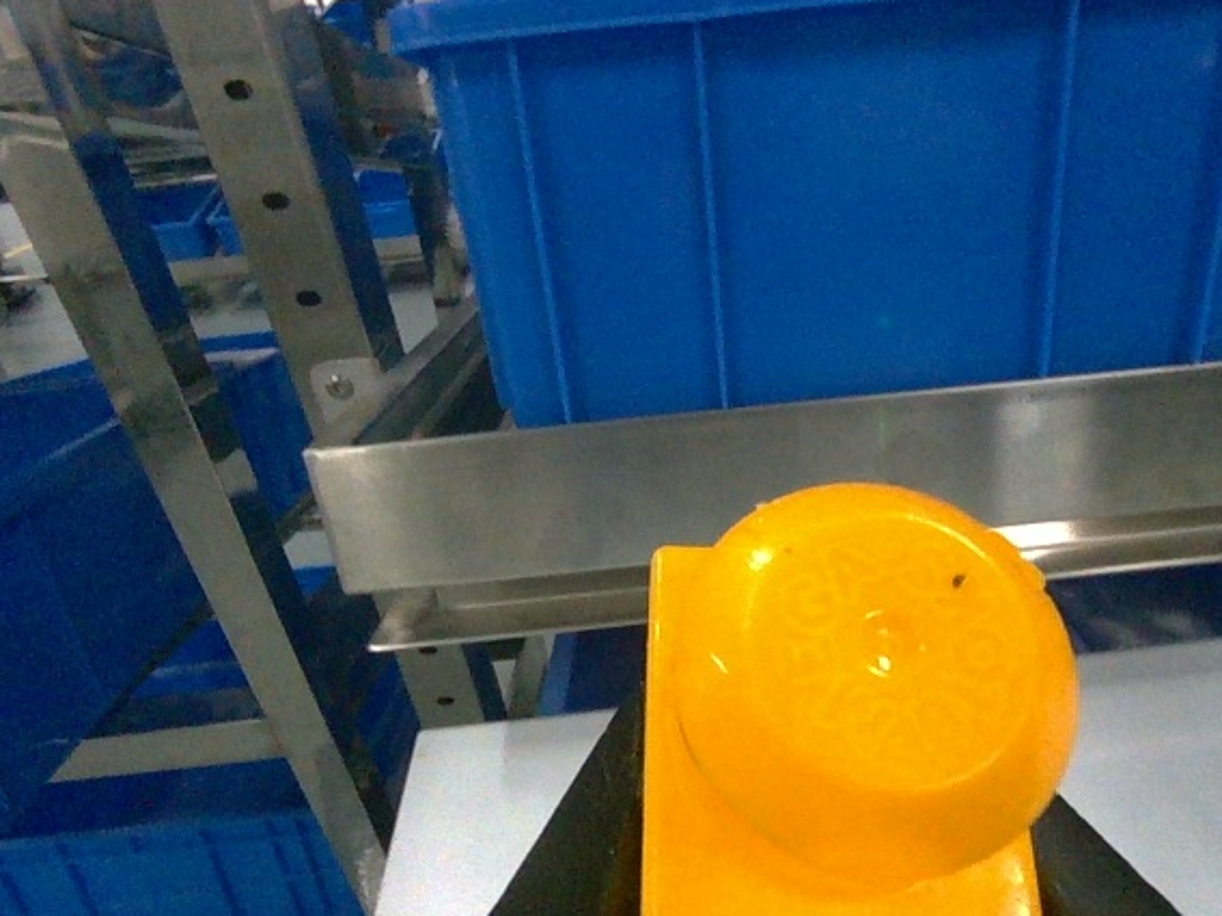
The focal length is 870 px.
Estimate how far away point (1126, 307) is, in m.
0.362
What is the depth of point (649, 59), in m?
0.308
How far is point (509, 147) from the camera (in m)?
0.324
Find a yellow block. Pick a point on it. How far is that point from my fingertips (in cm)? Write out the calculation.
Where the fingertips would meet: at (782, 730), depth ~ 10.0 cm
Yellow block: at (863, 710), depth ~ 6.2 cm
Forward = object depth - fingertip depth = 6.2 - 10.0 = -3.8 cm
Right of the fingertips ~ 0.2 cm
Down from the fingertips ~ -1.0 cm
Straight-line distance = sqrt(forward**2 + right**2 + down**2) = sqrt((-3.8)**2 + 0.2**2 + (-1.0)**2) = 3.9 cm
